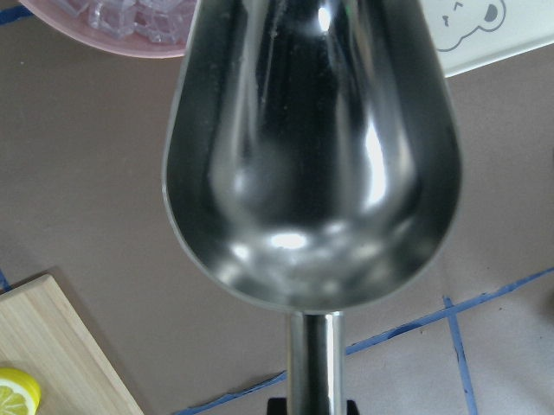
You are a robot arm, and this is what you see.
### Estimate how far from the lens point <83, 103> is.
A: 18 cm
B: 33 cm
B

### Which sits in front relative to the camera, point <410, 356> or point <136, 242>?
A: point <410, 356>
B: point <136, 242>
B

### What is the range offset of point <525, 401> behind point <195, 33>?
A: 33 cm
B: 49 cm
A

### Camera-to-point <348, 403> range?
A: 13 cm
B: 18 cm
A

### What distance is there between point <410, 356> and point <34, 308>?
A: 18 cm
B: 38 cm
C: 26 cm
B

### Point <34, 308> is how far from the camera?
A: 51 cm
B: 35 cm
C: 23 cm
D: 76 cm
B

